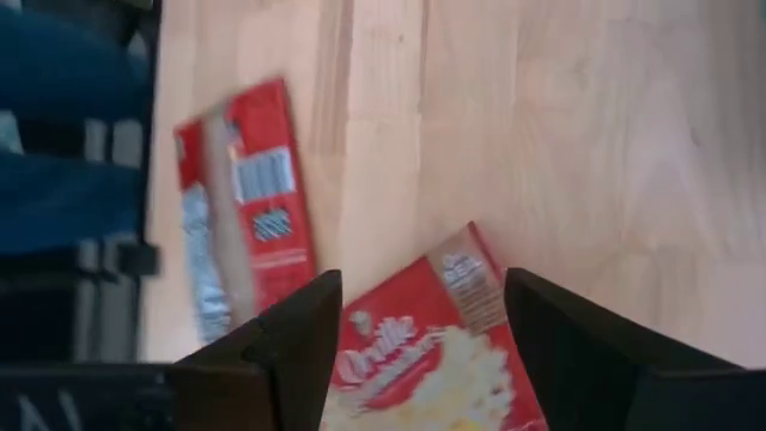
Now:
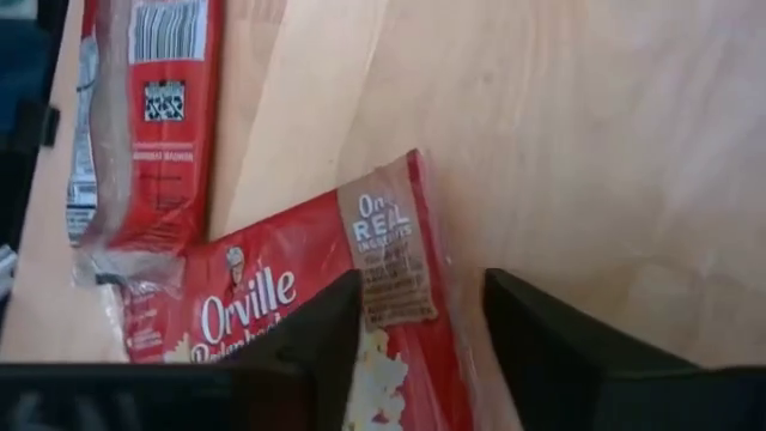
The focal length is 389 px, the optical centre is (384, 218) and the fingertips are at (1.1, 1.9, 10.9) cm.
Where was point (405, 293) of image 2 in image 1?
[490, 308]
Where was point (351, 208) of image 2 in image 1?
[439, 265]
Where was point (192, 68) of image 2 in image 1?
[289, 198]
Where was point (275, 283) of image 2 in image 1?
[397, 326]
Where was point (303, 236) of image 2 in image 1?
[409, 290]
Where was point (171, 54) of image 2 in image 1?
[271, 191]
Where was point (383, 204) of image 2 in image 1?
[460, 257]
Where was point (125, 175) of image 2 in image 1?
[248, 282]
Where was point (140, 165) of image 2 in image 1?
[262, 272]
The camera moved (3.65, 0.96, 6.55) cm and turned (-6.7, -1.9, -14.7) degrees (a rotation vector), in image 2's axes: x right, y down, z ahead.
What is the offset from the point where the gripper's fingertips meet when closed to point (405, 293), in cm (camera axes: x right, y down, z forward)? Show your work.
Same point in image 1: (490, 308)
Lens distortion: small
With the camera's turn undone = (490, 308) rotated by (6.7, 1.9, 14.7) degrees = (481, 287)
Parallax in x = 481 - 405 = 76 px
Pixels from centre = 481 - 384 = 97 px
Depth = (focal length * move right - pixels from centre * move ahead) / parallax = (389 * 3.65 - 97 * 6.55) / 76 = (1419.85 - 635.35) / 76 = 784.5 / 76 = 10.3 cm
Right of the camera = (x - centre x) * depth / focal length = (405 - 384) * 10.3 / 389 = 0.6 cm
Down from the camera = (y - centre y) * depth / focal length = (293 - 218) * 10.3 / 389 = 2.0 cm
Offset = (right, down, depth) - fingertips = (0.6, 2.0, 10.3) - (1.1, 1.9, 10.9) = (-0.5, 0.1, -0.6) cm
Would the fingertips close on that exact spot? yes
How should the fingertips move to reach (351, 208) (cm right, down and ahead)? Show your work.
Same point in image 1: (439, 265)
Lens distortion: small
With the camera's turn undone = (439, 265) rotated by (6.7, 1.9, 14.7) degrees = (444, 234)
Parallax in x = 444 - 351 = 93 px
Pixels from centre = 444 - 384 = 60 px
Depth = (focal length * move right - pixels from centre * move ahead) / parallax = (389 * 3.65 - 60 * 6.55) / 93 = (1419.85 - 393) / 93 = 1026.85 / 93 = 11.0 cm
Right of the camera = (x - centre x) * depth / focal length = (351 - 384) * 11.0 / 389 = -0.9 cm
Down from the camera = (y - centre y) * depth / focal length = (208 - 218) * 11.0 / 389 = -0.3 cm
Offset = (right, down, depth) - fingertips = (-0.9, -0.3, 11.0) - (1.1, 1.9, 10.9) = (-2.0, -2.2, 0.1) cm
Would the fingertips close on that exact spot? no
